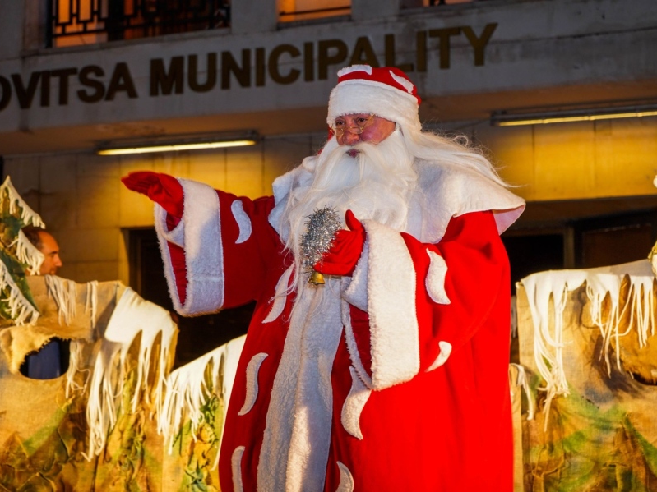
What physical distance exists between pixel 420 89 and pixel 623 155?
1.70 meters

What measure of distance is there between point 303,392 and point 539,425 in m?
1.22

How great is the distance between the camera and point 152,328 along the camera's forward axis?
3.99 meters

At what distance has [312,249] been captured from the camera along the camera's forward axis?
2233 millimetres

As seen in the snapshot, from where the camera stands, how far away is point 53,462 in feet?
13.3

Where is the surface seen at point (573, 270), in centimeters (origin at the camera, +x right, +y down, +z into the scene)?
(87, 9, 339)

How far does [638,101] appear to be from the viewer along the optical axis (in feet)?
23.2

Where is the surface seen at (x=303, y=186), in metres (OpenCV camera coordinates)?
(-0.07, -0.18, 2.81)

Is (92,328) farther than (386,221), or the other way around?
(92,328)

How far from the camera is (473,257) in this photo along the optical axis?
2.39 m

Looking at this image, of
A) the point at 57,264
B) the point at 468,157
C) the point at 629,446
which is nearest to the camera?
the point at 468,157

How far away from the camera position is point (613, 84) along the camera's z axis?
21.7 feet

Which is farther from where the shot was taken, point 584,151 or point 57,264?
point 584,151

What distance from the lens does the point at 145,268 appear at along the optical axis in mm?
8638

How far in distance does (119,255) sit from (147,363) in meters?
4.67

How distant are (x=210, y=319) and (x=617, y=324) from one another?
17.9 ft

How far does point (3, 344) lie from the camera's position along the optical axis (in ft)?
13.6

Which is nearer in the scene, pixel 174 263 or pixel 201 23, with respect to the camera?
pixel 174 263

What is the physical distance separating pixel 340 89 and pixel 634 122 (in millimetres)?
4980

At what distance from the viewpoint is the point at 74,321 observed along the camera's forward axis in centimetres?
411

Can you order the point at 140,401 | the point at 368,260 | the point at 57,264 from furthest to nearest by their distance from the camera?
the point at 57,264
the point at 140,401
the point at 368,260

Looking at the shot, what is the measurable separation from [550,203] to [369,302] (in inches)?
219

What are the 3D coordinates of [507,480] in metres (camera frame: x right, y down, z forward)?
(0.47, 0.62, 2.50)
